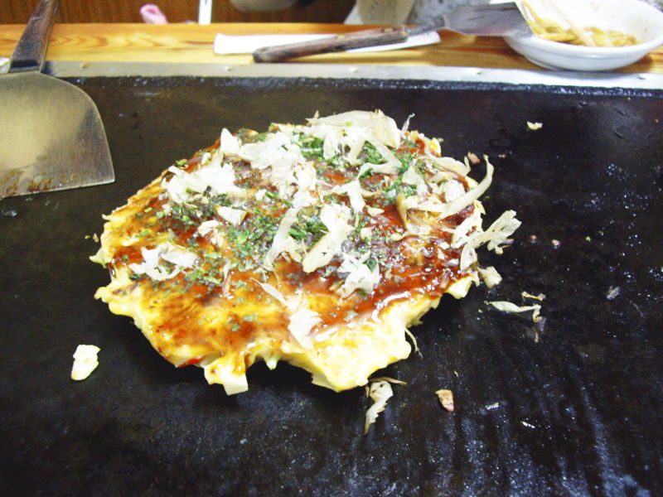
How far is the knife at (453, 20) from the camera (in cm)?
58.2
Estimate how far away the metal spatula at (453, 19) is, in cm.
58.2
